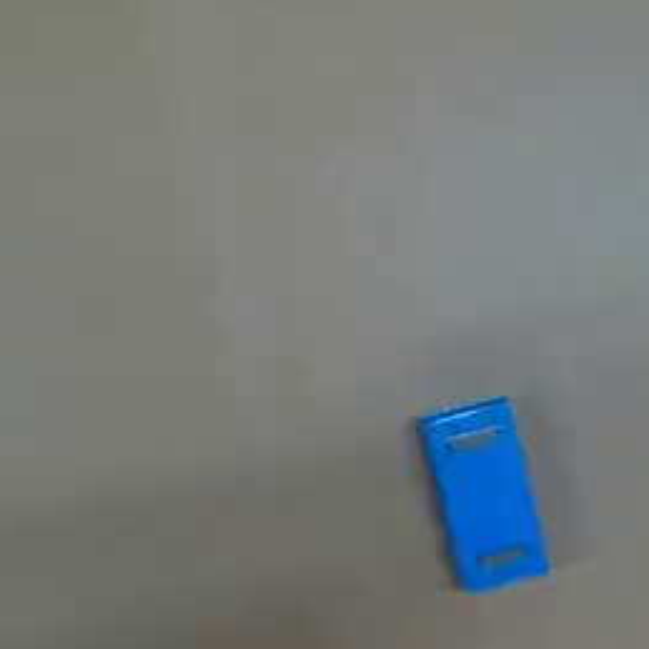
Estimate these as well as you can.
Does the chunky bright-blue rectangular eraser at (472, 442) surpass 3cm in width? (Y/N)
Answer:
Y.
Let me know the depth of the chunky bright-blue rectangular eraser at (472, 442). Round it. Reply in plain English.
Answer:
The estimated depth of the chunky bright-blue rectangular eraser at (472, 442) from the camera is 57cm.
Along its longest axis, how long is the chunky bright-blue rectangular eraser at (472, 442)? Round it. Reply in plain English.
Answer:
The true length of the chunky bright-blue rectangular eraser at (472, 442), not its pixel size, is 11cm.
